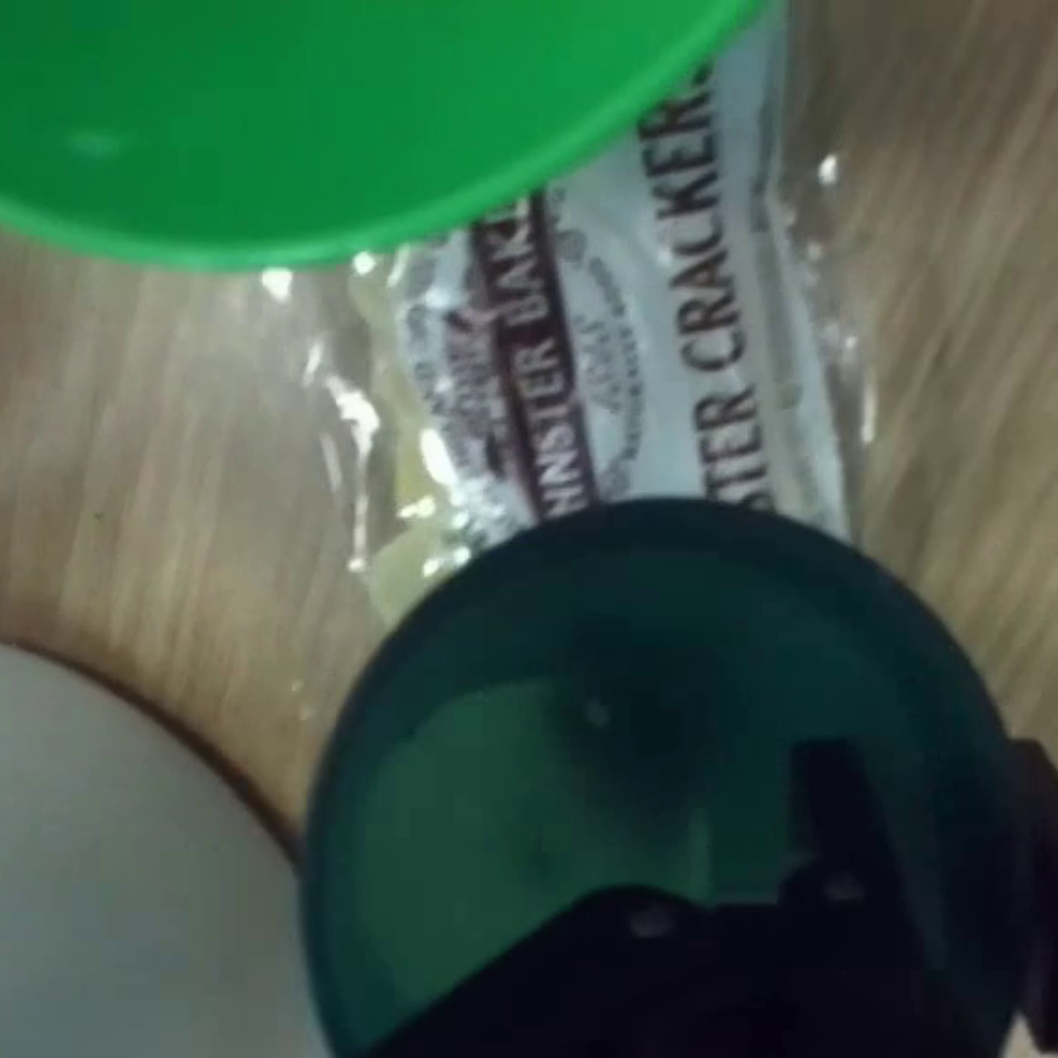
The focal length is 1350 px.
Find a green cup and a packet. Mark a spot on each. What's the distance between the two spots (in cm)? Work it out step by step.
Green cup: at (676, 636), depth ~ 15.6 cm
Packet: at (586, 355), depth ~ 18.4 cm
Offset in the image plane ~ 4.1 cm
Depth offset = 18.4 - 15.6 = 2.8 cm
Distance = sqrt(offset in the image plane**2 + depth offset**2) = sqrt(4.1**2 + 2.8**2) = 5.0 cm
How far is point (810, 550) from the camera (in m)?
0.16
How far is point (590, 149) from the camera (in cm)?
13.0
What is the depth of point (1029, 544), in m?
0.19
